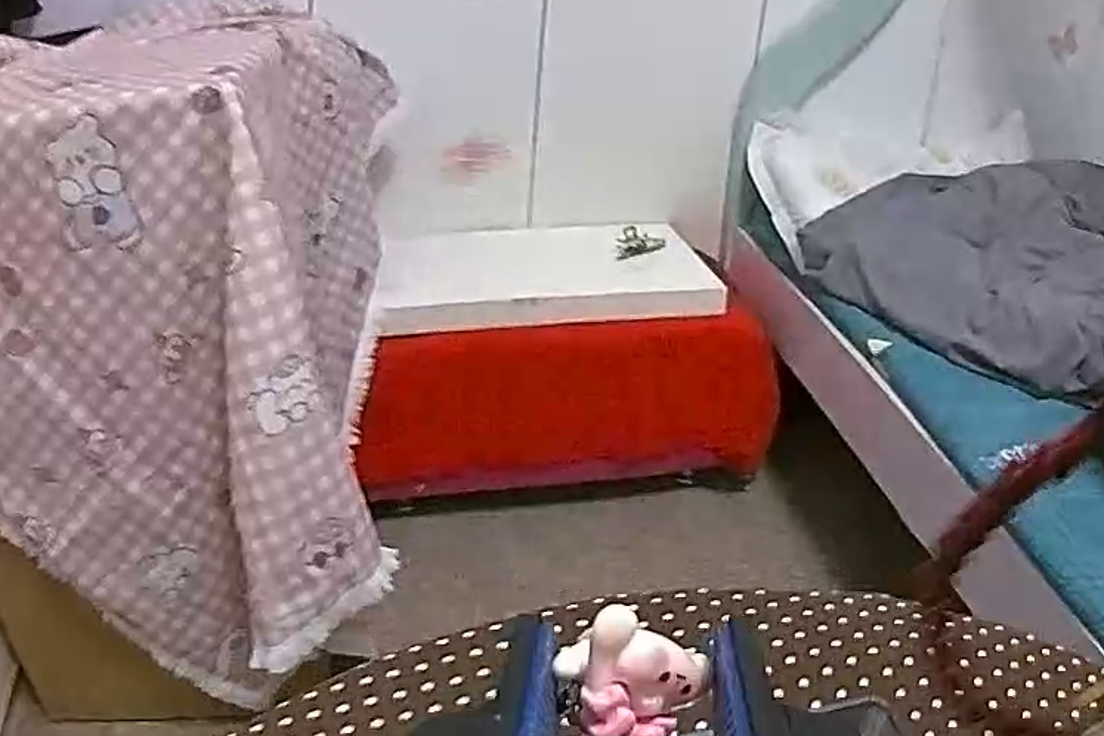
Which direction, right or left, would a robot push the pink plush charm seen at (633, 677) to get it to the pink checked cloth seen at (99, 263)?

left

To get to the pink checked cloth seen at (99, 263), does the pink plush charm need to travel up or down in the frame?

up

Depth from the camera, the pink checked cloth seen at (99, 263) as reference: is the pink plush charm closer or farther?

closer

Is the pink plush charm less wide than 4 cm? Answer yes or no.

yes

